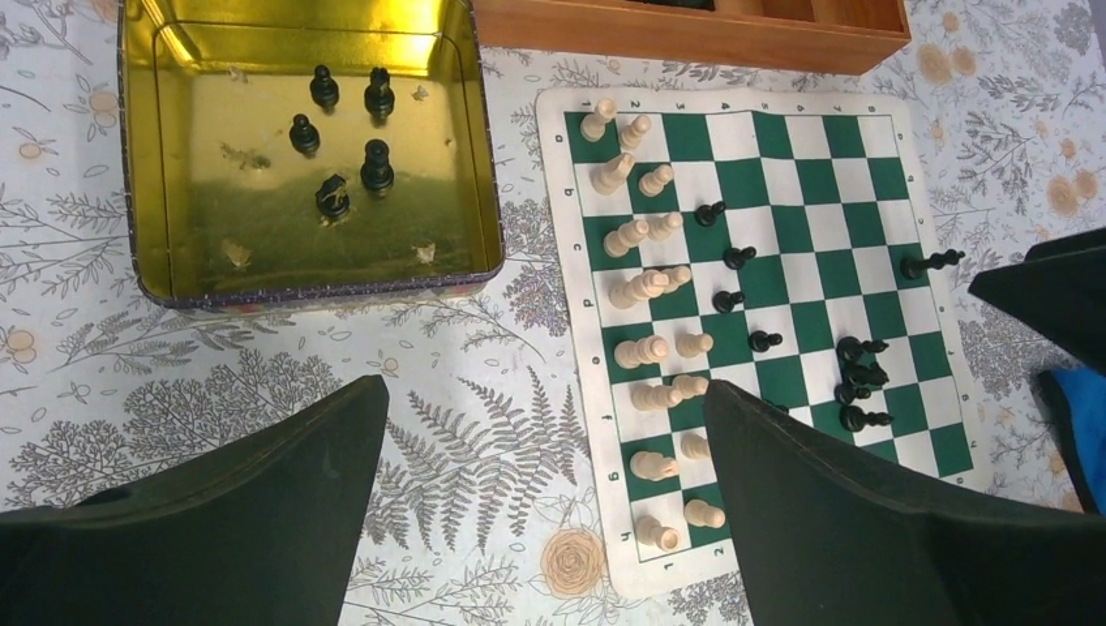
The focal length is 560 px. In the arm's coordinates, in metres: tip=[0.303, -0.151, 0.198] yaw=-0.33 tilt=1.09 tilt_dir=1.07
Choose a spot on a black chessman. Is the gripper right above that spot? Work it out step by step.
Black chessman: at (916, 266)
Spot straight below the gripper: (451, 409)
Offset right in the image: about 0.356 m
Offset up in the image: about 0.115 m
Image right, in the arm's axes = (cos(yaw), sin(yaw)) = (cos(-0.33), sin(-0.33)) = (0.946, -0.324)
Image up, in the arm's axes = (-sin(yaw), cos(yaw)) = (0.324, 0.946)
Move = offset right * image right + offset up * image up = 0.356 * (0.946, -0.324) + 0.115 * (0.324, 0.946) = (0.374, -0.007) m
New position = tip + move = (0.303, -0.151) + (0.374, -0.007) = (0.677, -0.158) m
Length of the move = sqrt(0.374^2 + (-0.007)^2) = 0.374 m
Lined up (within 0.02 m)? 0.374 >= 0.02, so no
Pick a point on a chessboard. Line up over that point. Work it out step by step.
Chessboard: at (777, 175)
Spot straight below the gripper: (451, 409)
Offset right in the image: about 0.236 m
Offset up in the image: about 0.177 m
Image right, in the arm's axes = (cos(yaw), sin(yaw)) = (cos(-0.33), sin(-0.33)) = (0.946, -0.324)
Image up, in the arm's axes = (-sin(yaw), cos(yaw)) = (0.324, 0.946)
Move = offset right * image right + offset up * image up = 0.236 * (0.946, -0.324) + 0.177 * (0.324, 0.946) = (0.281, 0.091) m
New position = tip + move = (0.303, -0.151) + (0.281, 0.091) = (0.584, -0.060) m
Length of the move = sqrt(0.281^2 + 0.091^2) = 0.295 m
Lined up before the move (within 0.02 m)? 0.295 >= 0.02, so no
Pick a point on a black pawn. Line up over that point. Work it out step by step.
Black pawn: at (324, 88)
Spot straight below the gripper: (451, 409)
Offset right in the image: about -0.082 m
Offset up in the image: about 0.181 m
Image right, in the arm's axes = (cos(yaw), sin(yaw)) = (cos(-0.33), sin(-0.33)) = (0.946, -0.324)
Image up, in the arm's axes = (-sin(yaw), cos(yaw)) = (0.324, 0.946)
Move = offset right * image right + offset up * image up = -0.082 * (0.946, -0.324) + 0.181 * (0.324, 0.946) = (-0.019, 0.198) m
New position = tip + move = (0.303, -0.151) + (-0.019, 0.198) = (0.284, 0.047) m
Length of the move = sqrt((-0.019)^2 + 0.198^2) = 0.199 m
Lined up before the move (within 0.02 m)? 0.199 >= 0.02, so no
